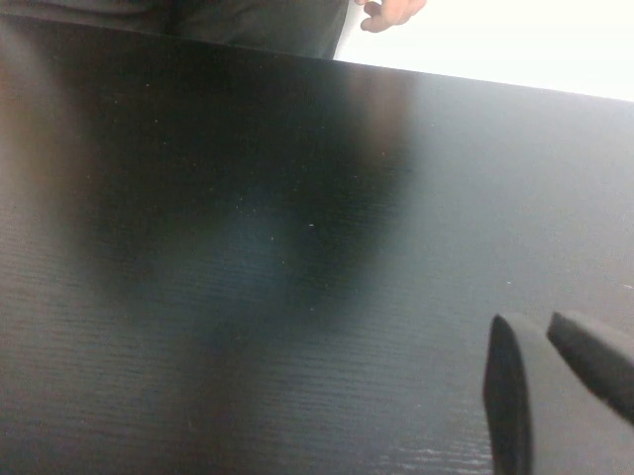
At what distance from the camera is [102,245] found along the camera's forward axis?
361 millimetres

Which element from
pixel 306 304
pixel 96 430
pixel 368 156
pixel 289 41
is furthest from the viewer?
pixel 289 41

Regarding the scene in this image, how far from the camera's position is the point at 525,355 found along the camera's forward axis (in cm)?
9.6

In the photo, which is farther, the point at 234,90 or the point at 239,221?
the point at 234,90

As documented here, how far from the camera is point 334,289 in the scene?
1.190 ft

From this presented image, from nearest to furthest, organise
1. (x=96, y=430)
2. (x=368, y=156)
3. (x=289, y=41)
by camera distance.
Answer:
(x=96, y=430) → (x=368, y=156) → (x=289, y=41)

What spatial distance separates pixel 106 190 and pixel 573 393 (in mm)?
366

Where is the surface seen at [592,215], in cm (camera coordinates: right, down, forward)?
(21.1, -2.7, 46.1)

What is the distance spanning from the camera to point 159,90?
0.500 meters

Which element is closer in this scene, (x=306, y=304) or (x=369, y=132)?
(x=306, y=304)

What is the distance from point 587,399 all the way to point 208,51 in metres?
0.535

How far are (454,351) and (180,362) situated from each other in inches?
5.90

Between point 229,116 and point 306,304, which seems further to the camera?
point 229,116

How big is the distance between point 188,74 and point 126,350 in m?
0.299

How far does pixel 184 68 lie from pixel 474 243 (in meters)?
0.297

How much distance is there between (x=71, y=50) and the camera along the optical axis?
529mm

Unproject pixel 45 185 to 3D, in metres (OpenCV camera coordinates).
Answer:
(-0.178, -0.043, 0.398)

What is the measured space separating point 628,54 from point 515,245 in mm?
408

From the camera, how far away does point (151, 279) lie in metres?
0.347

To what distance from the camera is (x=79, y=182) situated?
40.3cm

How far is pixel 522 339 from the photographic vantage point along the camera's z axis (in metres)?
0.102

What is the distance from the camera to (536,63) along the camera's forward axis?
0.690 metres

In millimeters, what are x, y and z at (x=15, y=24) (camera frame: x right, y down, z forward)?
(-276, -209, 557)
